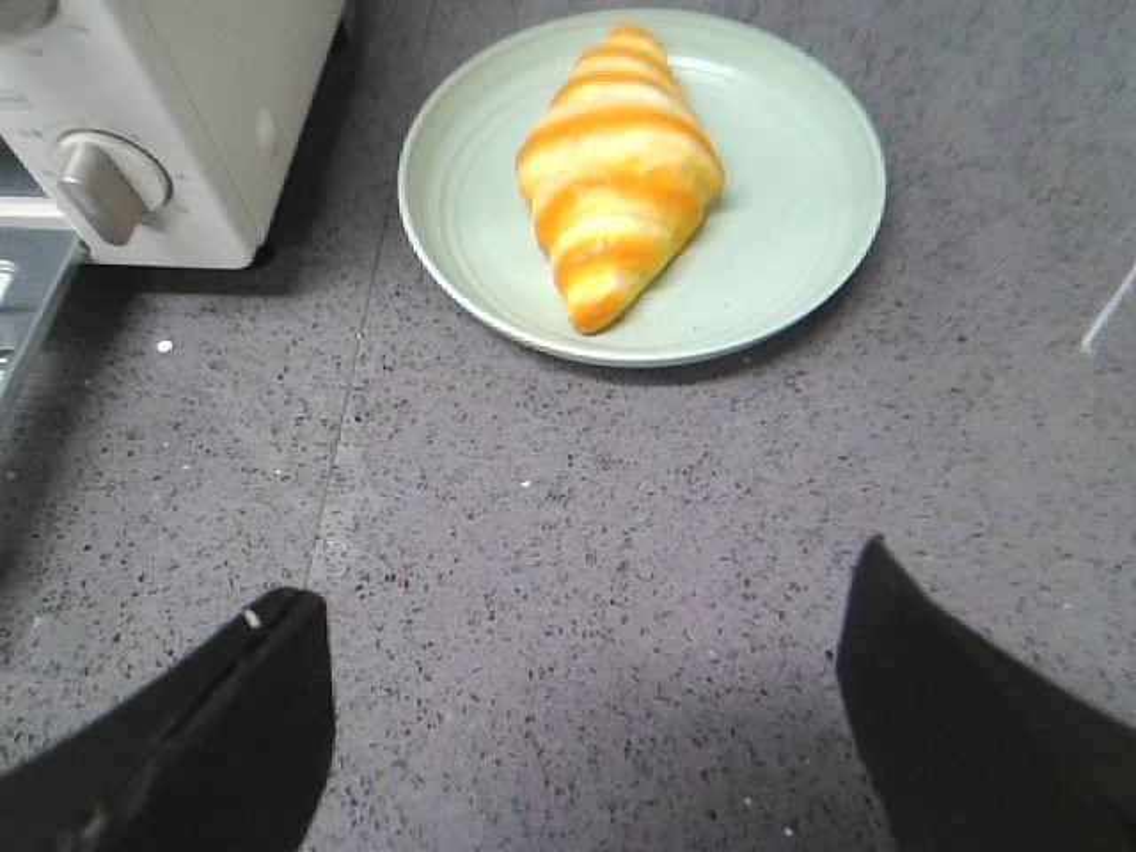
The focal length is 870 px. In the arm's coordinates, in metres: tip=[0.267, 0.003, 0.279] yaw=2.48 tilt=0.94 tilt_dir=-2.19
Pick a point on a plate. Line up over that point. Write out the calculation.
Plate: pixel (790, 226)
Going straight down, the gripper lands at: (623, 832)
Error right in the picture ≈ 0.081 m
Error up in the picture ≈ 0.224 m
Picture right, in the arm's axes = (cos(yaw), sin(yaw)) = (cos(2.48), sin(2.48)) = (-0.789, 0.614)
Picture up, in the arm's axes = (-sin(yaw), cos(yaw)) = (-0.614, -0.789)
Move = error right × picture right + error up × picture up = 0.081 × (-0.789, 0.614) + 0.224 × (-0.614, -0.789) = (-0.201, -0.127) m
Goal = tip + move = (0.267, 0.003) + (-0.201, -0.127) = (0.066, -0.124) m
Length of the move = √((-0.201)² + (-0.127)²) = 0.238 m
Lined up before the move (within 0.02 m)? 0.238 ≥ 0.02, so no
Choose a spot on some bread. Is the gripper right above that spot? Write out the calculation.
Bread: pixel (622, 173)
Going straight down, the gripper lands at: (623, 832)
Error right in the picture ≈ 0.012 m
Error up in the picture ≈ 0.219 m
Picture right, in the arm's axes = (cos(yaw), sin(yaw)) = (cos(2.48), sin(2.48)) = (-0.789, 0.614)
Picture up, in the arm's axes = (-sin(yaw), cos(yaw)) = (-0.614, -0.789)
Move = error right × picture right + error up × picture up = 0.012 × (-0.789, 0.614) + 0.219 × (-0.614, -0.789) = (-0.144, -0.165) m
Goal = tip + move = (0.267, 0.003) + (-0.144, -0.165) = (0.123, -0.162) m
Length of the move = √((-0.144)² + (-0.165)²) = 0.219 m
Lined up (within 0.02 m)? 0.219 ≥ 0.02, so no
